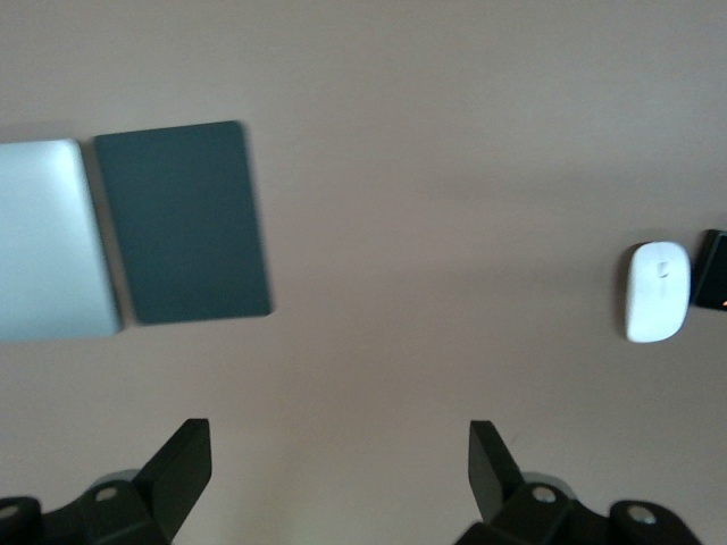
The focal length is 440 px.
### I'd like to know the width of the white mouse near (660, 273). (in cm) Answer in JSON.
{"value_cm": 6.1}

### Compute the depth of the white mouse near (660, 273) in camera coordinates. (in cm) Answer in JSON.
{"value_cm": 45.0}

### Give an estimate of the overall length of the white mouse near (660, 273). (in cm) Answer in JSON.
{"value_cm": 10.8}

